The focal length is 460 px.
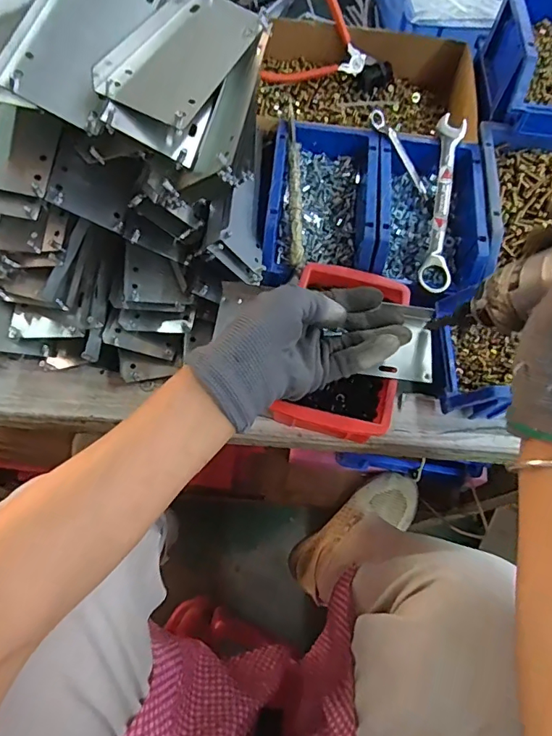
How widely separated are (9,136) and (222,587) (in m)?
0.954

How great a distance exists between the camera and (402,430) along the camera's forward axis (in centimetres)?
40.8

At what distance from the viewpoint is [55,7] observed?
31.8 centimetres

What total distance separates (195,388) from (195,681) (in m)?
0.339

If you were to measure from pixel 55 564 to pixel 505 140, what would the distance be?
54.2cm

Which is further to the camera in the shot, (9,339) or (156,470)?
(9,339)

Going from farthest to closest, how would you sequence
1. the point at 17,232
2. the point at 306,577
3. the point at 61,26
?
the point at 306,577 → the point at 17,232 → the point at 61,26

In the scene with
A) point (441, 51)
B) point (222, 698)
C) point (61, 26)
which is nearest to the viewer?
point (61, 26)

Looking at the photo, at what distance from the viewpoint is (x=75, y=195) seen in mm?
366

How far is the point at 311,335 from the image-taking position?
348mm

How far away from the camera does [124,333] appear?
416 mm

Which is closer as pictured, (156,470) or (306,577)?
(156,470)

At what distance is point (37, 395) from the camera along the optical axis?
1.330 ft

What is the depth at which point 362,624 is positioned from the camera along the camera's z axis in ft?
1.310

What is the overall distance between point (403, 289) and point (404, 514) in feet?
1.428

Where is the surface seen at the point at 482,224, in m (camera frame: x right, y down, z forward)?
(0.188, -0.131, 0.421)

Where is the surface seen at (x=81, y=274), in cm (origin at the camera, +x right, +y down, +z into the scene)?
(-16.6, -8.0, 39.5)

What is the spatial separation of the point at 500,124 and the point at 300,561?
2.061ft

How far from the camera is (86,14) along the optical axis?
1.091ft

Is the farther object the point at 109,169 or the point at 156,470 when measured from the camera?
the point at 109,169

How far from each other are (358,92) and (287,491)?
0.582 meters

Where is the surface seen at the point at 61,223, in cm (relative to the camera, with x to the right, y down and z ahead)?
(-17.1, -11.5, 36.8)

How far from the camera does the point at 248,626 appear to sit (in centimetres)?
86.8
